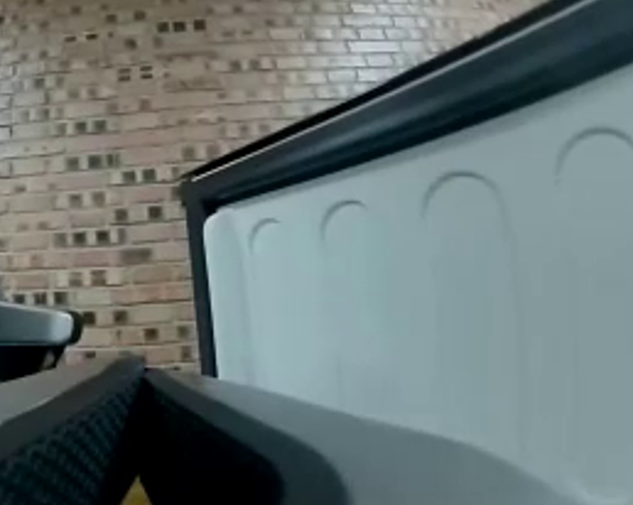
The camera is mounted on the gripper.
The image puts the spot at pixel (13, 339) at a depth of 8.1 inches.
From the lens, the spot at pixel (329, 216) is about 9.1 inches away.
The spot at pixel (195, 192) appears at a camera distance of 11.4 inches.
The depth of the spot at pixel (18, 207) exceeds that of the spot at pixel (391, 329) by 26.2 inches.
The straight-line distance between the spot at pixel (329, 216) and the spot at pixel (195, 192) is 4.9 inches.
